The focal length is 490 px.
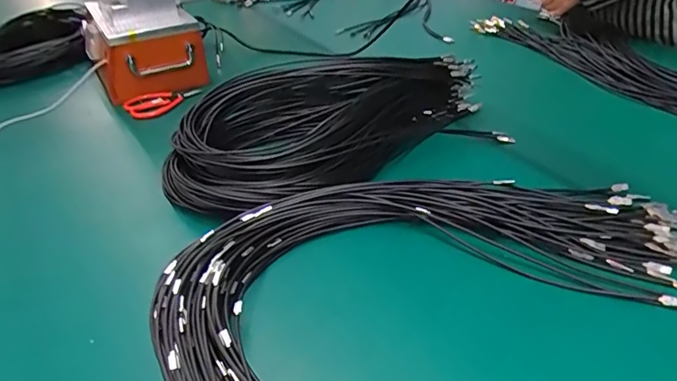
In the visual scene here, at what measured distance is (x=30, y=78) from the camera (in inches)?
36.34

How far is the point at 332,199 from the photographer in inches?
21.52

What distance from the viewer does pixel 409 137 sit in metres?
0.674

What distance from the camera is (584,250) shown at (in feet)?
1.605

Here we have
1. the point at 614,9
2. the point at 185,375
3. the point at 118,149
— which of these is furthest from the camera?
the point at 614,9

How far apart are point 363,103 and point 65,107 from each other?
49.7 centimetres

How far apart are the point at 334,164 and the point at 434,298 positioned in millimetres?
202

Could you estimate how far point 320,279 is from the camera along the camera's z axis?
503 millimetres

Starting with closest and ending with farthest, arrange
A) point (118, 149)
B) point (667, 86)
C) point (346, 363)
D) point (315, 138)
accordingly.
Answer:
point (346, 363)
point (315, 138)
point (667, 86)
point (118, 149)

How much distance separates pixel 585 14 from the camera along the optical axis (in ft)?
3.437

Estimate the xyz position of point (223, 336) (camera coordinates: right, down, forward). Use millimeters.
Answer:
(-93, 118, 393)

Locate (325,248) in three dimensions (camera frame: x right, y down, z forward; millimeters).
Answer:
(-14, 62, 521)

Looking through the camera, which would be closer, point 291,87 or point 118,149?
point 291,87

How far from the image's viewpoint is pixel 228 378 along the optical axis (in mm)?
373

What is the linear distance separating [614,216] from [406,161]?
0.258 metres

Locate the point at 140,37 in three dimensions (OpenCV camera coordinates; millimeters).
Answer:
(-330, -254, 811)

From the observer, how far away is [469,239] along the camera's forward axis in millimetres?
518

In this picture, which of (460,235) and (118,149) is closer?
(460,235)

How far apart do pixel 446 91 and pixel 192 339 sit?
53.1 centimetres

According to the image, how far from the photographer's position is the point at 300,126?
0.714 metres

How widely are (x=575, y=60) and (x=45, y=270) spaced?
4.118ft

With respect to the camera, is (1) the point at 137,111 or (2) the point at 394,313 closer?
(2) the point at 394,313

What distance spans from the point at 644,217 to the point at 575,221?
7.2cm
